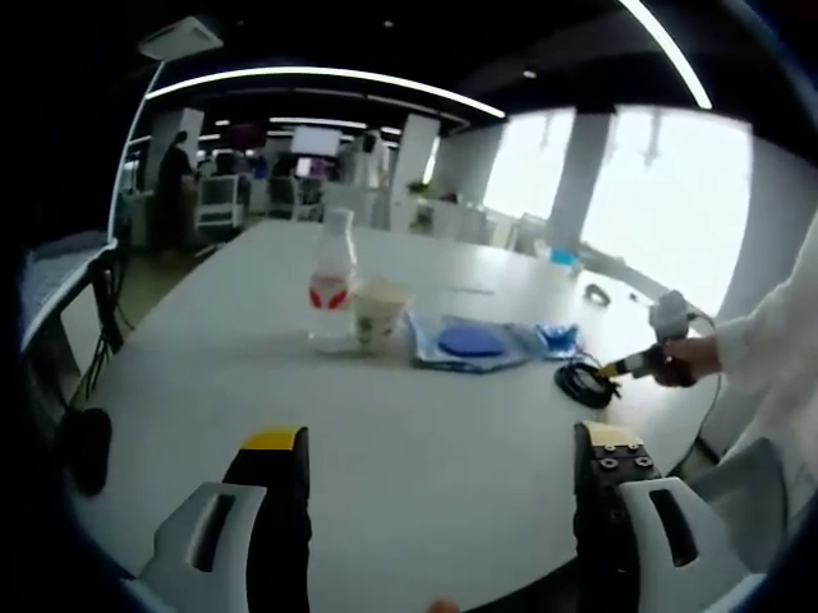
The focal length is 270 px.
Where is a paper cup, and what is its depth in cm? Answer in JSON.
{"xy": [378, 326], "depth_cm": 33.0}
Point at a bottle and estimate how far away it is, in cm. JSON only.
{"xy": [334, 275], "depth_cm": 28.5}
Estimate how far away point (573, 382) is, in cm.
37.0
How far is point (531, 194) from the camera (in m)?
3.355
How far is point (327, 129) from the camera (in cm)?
252.4
